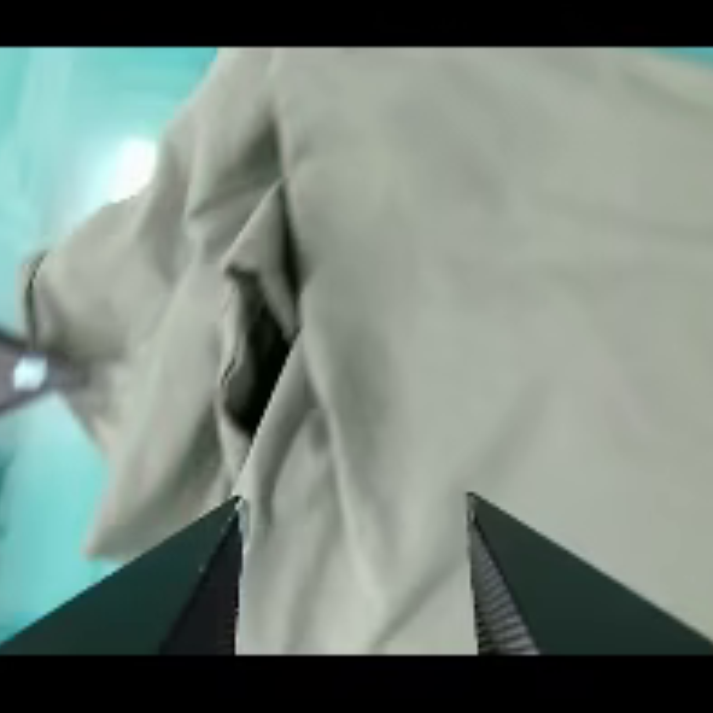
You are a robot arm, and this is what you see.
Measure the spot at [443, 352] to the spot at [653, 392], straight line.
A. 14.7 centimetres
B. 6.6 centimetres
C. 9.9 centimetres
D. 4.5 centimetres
C.

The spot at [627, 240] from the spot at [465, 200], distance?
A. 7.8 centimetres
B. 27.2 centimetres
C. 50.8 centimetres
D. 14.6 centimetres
A.

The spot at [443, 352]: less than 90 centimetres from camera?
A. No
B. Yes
B.

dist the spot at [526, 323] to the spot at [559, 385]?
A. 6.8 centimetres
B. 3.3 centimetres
B.

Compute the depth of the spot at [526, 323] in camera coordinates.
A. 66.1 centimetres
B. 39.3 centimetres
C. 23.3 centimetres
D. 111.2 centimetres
B.

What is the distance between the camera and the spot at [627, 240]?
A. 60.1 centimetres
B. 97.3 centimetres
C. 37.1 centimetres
C.

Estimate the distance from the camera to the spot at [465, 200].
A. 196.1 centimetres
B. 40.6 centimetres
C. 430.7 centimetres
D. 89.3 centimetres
B.

